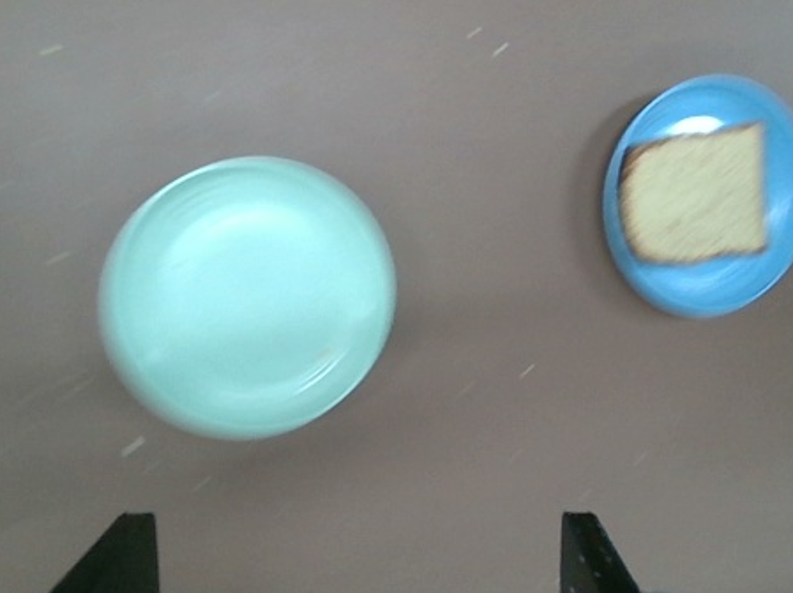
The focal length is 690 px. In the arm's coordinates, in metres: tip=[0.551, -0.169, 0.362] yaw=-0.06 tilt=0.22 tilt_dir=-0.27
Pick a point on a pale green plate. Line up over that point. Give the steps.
Pale green plate: pixel (248, 283)
Going straight down, the gripper lands at: (286, 290)
Error right in the picture ≈ -0.028 m
Error up in the picture ≈ 0.007 m
Picture right, in the arm's axes = (cos(yaw), sin(yaw)) = (cos(-0.06), sin(-0.06)) = (0.998, -0.060)
Picture up, in the arm's axes = (-sin(yaw), cos(yaw)) = (0.060, 0.998)
Move = error right × picture right + error up × picture up = -0.028 × (0.998, -0.060) + 0.007 × (0.060, 0.998) = (-0.028, 0.009) m
Target = tip + move = (0.551, -0.169) + (-0.028, 0.009) = (0.523, -0.160) m
Distance to move = √((-0.028)² + 0.009²) = 0.029 m
Already lined up (within 0.02 m)? 0.029 ≥ 0.02, so no
